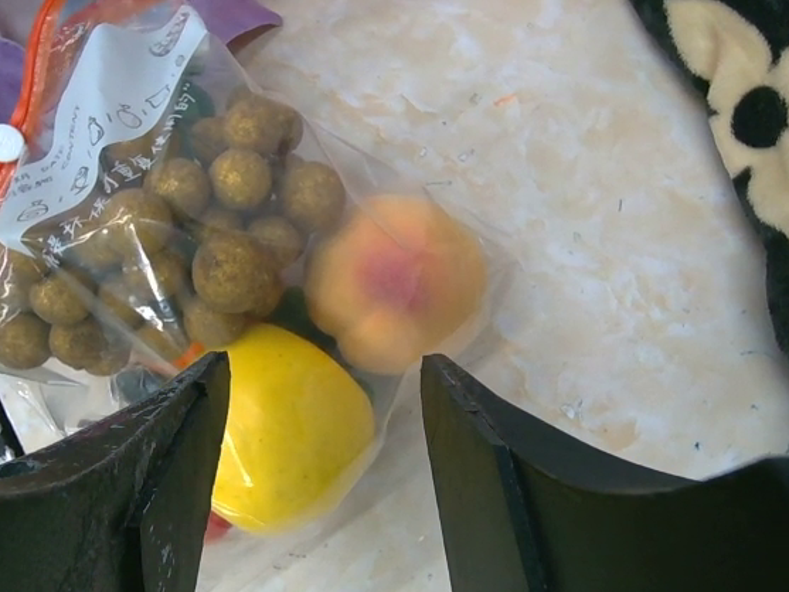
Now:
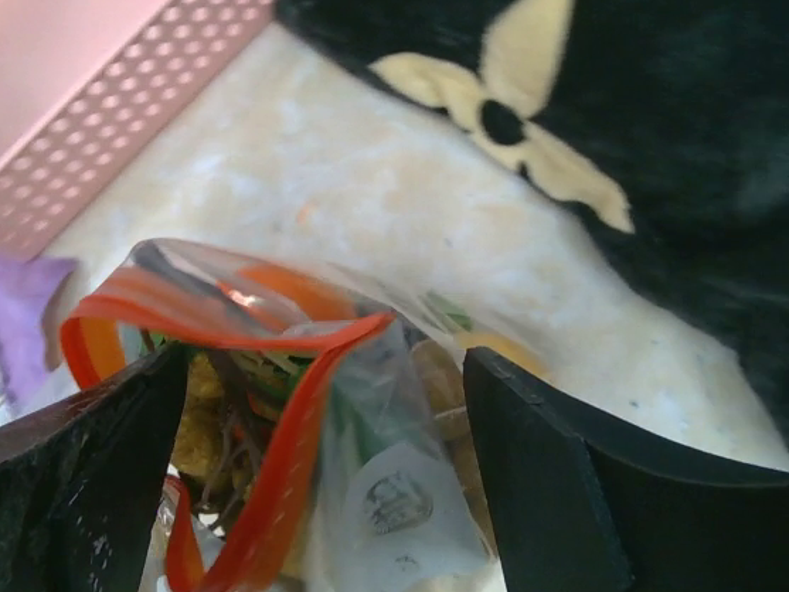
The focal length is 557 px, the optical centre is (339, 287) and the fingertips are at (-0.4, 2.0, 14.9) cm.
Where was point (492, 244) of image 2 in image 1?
[659, 230]
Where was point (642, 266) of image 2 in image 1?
out of view
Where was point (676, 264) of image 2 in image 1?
out of view
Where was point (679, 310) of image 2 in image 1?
out of view
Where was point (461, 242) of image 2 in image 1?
[631, 211]
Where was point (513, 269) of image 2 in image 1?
[664, 263]
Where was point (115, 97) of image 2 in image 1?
out of view
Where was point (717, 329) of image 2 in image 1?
out of view
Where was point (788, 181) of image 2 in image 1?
out of view
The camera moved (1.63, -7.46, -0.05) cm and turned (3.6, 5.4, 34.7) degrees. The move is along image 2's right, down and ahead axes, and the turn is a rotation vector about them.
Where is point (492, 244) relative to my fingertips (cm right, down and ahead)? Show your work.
Same point in image 1: (659, 230)
Lens distortion: small
Corrected for the turn = (659, 230) rotated by (-3.6, -5.4, -34.7) degrees = (519, 118)
Shift in y = 118 - 244 = -126 px
Pixels from centre = 118 - 287 = -169 px
Depth = (focal length * move down - pixels from centre * move ahead) / shift = (557 * (-7.46) - (-169) * (-0.05)) / (-126) = (-4155.22 - 8.45) / (-126) = -4163.67 / (-126) = 33.0 cm
Right of the camera = (x - centre x) * depth / focal length = (492 - 339) * 33.0 / 557 = 9.1 cm
Down from the camera = (y - centre y) * depth / focal length = (244 - 287) * 33.0 / 557 = -2.5 cm
Offset = (right, down, depth) - fingertips = (9.1, -2.5, 33.0) - (-0.4, 2.0, 14.9) = (9.5, -4.5, 18.1) cm
If I closed now, would that point be between the fingertips? no
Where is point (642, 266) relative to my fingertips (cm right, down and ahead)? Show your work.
Same point in image 1: out of view, so can't triangulate
Depth: about 26.3 cm
Right of the camera = (x - centre x) * depth / focal length = (642 - 339) * 26.3 / 557 = 14.3 cm
Down from the camera = (y - centre y) * depth / focal length = (266 - 287) * 26.3 / 557 = -1.0 cm
Offset = (right, down, depth) - fingertips = (14.3, -1.0, 26.3) - (-0.4, 2.0, 14.9) = (14.7, -3.0, 11.4) cm
If I closed now, would that point be between the fingertips? no
